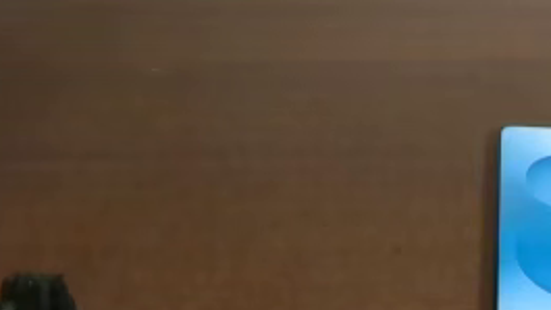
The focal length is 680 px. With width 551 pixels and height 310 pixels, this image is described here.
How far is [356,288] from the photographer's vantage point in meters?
0.32

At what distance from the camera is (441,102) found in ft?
1.42

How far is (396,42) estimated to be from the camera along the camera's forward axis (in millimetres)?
504

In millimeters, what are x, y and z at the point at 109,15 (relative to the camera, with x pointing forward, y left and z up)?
(595, 138, 119)

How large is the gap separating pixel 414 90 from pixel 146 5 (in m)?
0.28

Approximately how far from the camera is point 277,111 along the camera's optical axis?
0.45 m

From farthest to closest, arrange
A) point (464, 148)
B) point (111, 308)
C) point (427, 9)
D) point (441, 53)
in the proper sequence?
point (427, 9) → point (441, 53) → point (464, 148) → point (111, 308)

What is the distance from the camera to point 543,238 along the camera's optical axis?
0.32 meters

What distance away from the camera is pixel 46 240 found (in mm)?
380

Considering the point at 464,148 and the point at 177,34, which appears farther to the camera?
the point at 177,34

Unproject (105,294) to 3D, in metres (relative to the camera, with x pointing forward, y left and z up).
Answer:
(0.343, 0.077, -0.063)

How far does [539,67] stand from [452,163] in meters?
0.13

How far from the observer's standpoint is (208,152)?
42.1cm

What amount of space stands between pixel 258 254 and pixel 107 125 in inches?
6.39

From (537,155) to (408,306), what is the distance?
12.2cm

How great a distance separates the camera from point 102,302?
340 millimetres

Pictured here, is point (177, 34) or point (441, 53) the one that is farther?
point (177, 34)

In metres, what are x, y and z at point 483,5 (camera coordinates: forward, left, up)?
(0.536, -0.172, 0.124)

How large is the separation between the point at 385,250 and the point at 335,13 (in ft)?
0.89

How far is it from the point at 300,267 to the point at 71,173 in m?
0.16

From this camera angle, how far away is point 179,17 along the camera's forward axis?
1.894ft

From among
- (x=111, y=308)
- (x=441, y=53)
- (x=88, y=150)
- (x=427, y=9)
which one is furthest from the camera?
(x=427, y=9)

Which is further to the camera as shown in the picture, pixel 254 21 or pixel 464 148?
pixel 254 21
